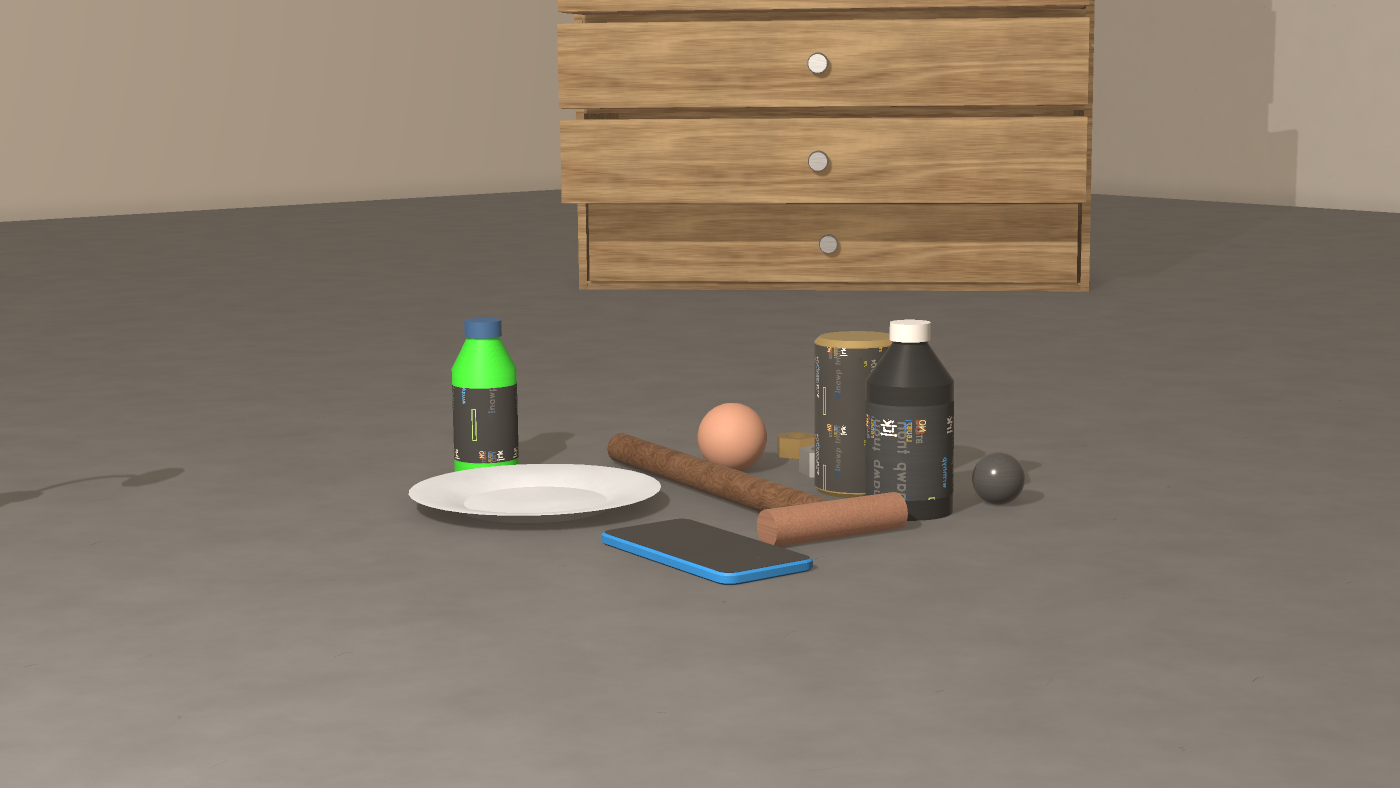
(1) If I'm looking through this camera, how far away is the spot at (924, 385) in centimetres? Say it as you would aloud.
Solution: one hundred fifty-three centimetres
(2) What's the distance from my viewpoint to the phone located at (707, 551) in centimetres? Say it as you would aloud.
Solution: one hundred forty-two centimetres
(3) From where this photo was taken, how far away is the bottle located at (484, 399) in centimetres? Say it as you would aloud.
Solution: one hundred sixty-nine centimetres
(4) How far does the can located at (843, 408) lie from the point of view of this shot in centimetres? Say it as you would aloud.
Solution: one hundred sixty-one centimetres
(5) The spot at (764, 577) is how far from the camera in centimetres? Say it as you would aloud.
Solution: one hundred thirty-seven centimetres
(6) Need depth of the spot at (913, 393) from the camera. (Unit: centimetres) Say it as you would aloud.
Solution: one hundred fifty-two centimetres
